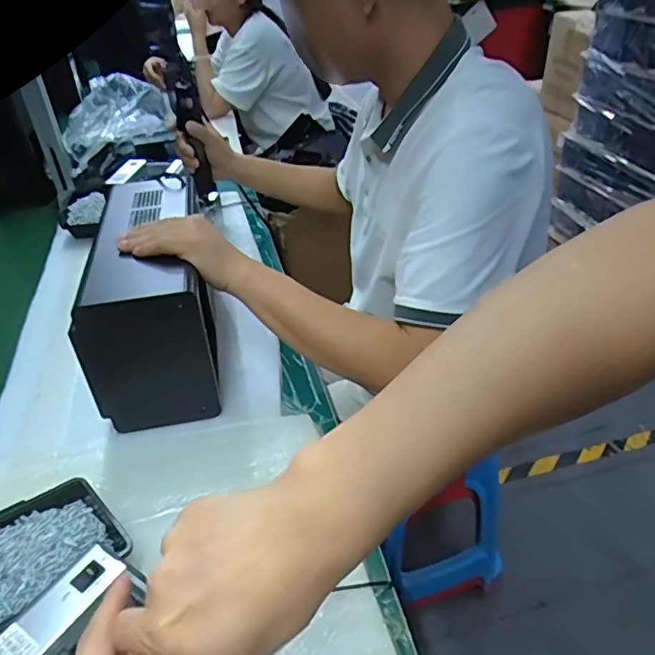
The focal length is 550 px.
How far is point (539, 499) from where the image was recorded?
4.717ft

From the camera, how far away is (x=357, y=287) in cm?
96.5

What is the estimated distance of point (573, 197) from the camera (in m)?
2.174

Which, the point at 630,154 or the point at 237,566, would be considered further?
the point at 630,154

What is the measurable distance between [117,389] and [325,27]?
0.523 m

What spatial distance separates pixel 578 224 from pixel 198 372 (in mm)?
1996

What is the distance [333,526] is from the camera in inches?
10.03

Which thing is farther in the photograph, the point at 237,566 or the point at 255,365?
the point at 255,365

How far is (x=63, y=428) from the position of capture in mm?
703

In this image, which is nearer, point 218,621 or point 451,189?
point 218,621

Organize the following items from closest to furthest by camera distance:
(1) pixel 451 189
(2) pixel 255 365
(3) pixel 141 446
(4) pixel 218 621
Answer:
(4) pixel 218 621
(1) pixel 451 189
(3) pixel 141 446
(2) pixel 255 365

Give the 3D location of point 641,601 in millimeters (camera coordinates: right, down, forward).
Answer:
(748, 653, 1311)

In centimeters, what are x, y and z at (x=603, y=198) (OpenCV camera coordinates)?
(104.1, -48.6, 207.5)

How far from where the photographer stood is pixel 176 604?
259 millimetres

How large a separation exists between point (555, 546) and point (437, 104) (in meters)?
1.165

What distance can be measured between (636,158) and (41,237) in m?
1.860

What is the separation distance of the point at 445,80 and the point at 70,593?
2.094 feet

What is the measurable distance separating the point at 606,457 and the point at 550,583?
0.414 m

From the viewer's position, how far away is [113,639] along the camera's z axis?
284 mm

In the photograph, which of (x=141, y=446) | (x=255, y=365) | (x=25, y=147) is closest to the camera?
(x=141, y=446)

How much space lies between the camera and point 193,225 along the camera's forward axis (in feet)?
2.197

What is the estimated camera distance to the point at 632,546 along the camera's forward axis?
1370 millimetres

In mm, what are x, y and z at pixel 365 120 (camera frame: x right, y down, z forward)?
(57, -311, 827)
